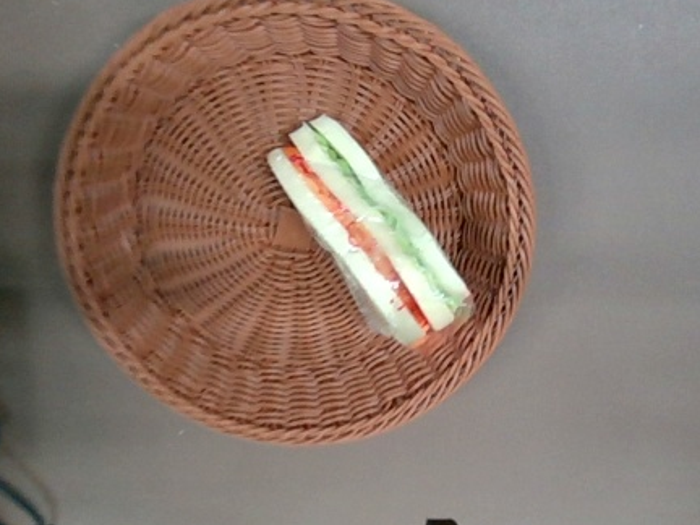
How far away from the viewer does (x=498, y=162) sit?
0.37 meters

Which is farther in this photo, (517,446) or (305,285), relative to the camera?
(517,446)

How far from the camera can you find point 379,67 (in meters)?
0.38

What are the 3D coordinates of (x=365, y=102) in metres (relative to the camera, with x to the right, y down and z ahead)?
(0.009, -0.097, 0.397)

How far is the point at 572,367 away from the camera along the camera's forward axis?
478 mm

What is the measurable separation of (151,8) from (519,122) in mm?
239

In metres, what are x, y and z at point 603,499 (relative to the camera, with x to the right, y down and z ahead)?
(0.214, 0.201, 0.522)

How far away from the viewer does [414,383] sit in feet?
1.42

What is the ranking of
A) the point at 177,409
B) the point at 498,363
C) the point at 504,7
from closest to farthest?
1. the point at 504,7
2. the point at 177,409
3. the point at 498,363

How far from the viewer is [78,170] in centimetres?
36.9

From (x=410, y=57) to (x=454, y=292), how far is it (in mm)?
132

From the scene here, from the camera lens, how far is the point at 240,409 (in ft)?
1.44

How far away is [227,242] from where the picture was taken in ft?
1.39

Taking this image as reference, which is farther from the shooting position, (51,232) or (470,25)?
(51,232)

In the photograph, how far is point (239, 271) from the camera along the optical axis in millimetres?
432

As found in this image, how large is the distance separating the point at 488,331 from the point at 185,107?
23.8 centimetres

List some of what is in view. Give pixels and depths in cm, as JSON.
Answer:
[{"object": "basket", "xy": [161, 243], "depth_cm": 42.9}]
